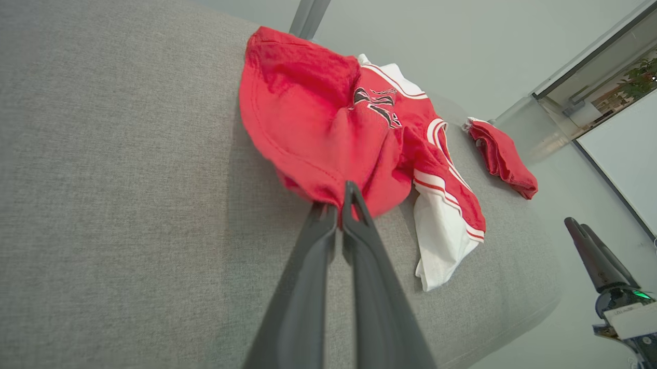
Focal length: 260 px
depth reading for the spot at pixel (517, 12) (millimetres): 744
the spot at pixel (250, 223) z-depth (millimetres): 201
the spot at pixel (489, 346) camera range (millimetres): 297
